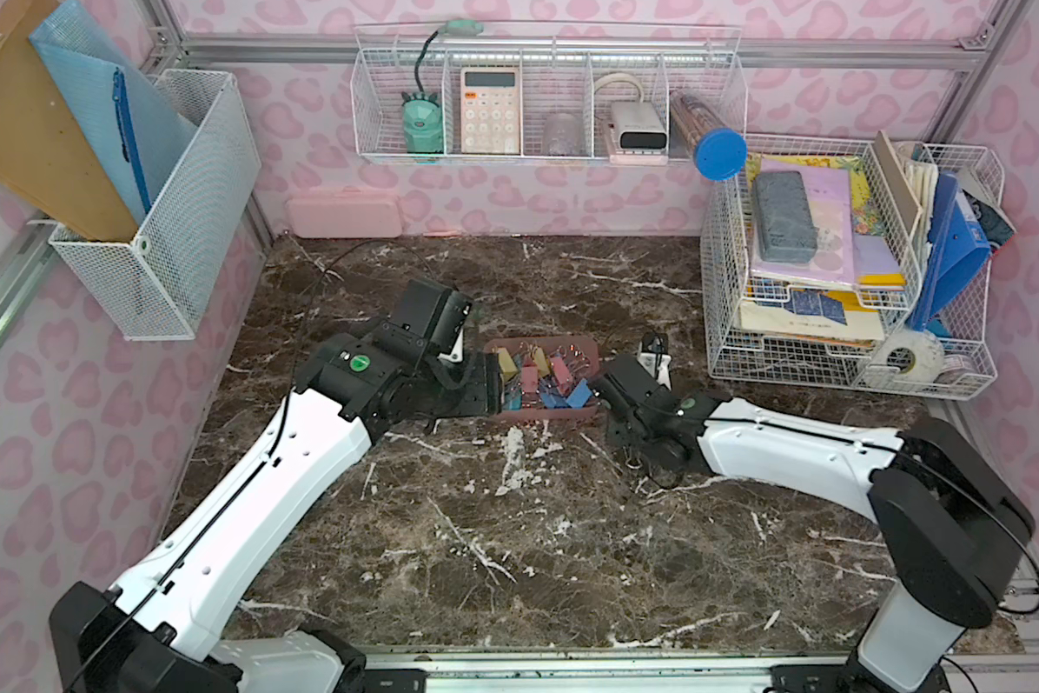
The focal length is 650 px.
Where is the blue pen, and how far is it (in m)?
(122, 103), 0.662 m
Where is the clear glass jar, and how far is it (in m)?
(563, 134), 0.970 m
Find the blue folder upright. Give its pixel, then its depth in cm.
(957, 247), 92.1 cm
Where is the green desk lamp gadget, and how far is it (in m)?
(424, 112), 0.920 m
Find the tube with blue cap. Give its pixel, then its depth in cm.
(719, 154), 84.5 cm
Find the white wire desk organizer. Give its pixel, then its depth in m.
(840, 263), 0.884 m
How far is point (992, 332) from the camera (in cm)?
100.0
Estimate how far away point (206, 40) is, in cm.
96.0
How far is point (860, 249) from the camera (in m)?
0.914
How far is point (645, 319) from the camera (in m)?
1.108
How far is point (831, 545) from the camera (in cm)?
86.3
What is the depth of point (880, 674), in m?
0.629
